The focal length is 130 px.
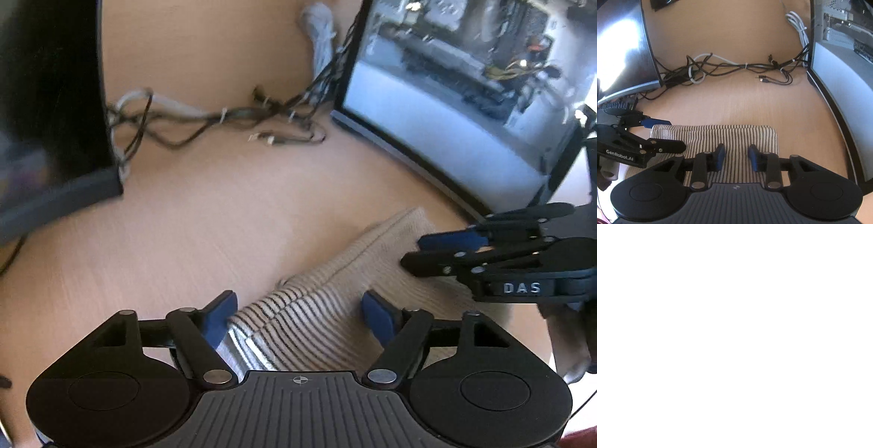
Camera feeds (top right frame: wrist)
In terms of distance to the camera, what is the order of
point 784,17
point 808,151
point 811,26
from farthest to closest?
1. point 784,17
2. point 811,26
3. point 808,151

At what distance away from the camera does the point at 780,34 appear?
1.028 feet

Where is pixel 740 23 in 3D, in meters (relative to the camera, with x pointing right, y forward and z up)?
(0.010, 0.305, 0.277)

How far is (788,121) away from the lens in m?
0.232

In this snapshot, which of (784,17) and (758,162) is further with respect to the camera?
(784,17)

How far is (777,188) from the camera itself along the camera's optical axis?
0.052 meters

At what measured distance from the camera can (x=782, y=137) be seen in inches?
8.27

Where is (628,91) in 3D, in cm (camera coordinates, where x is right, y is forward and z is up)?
(-29.1, 24.5, 7.3)

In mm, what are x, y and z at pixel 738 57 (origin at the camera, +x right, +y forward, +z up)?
(2, 387, 197)

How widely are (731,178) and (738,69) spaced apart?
0.329 m

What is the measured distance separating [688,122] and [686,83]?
0.615ft

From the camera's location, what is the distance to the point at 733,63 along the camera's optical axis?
38.8cm

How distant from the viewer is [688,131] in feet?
0.486

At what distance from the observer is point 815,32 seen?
22.4 centimetres

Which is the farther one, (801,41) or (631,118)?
(801,41)

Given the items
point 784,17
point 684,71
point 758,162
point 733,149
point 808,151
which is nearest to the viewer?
point 758,162

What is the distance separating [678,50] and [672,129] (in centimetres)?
35.3

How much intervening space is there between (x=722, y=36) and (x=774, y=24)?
6.43 inches

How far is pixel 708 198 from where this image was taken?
1.92 inches

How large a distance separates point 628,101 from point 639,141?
33.1 cm

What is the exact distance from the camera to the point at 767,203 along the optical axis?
0.149 ft

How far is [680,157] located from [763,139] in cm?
8.8

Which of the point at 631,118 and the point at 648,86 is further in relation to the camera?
the point at 648,86
